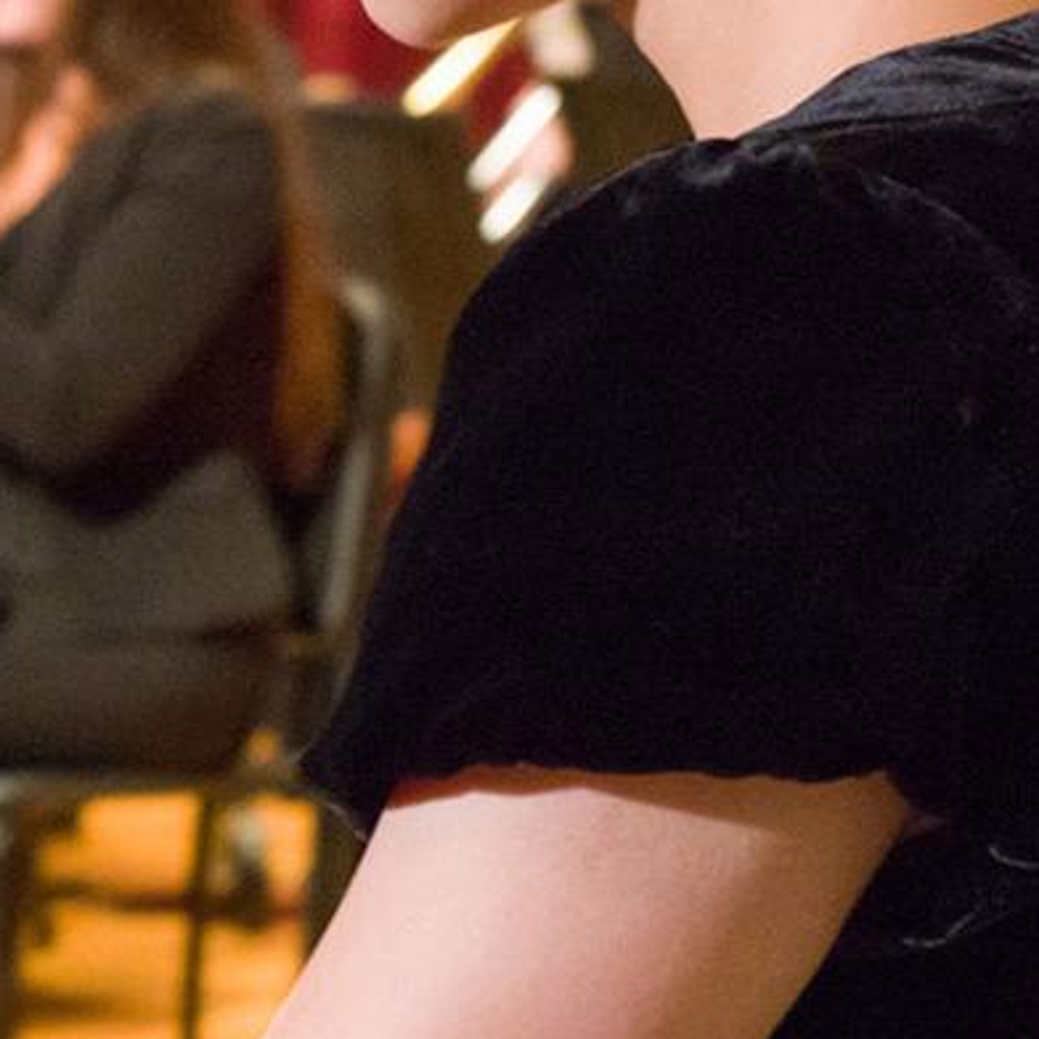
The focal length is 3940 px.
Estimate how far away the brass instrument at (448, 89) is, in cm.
453.9
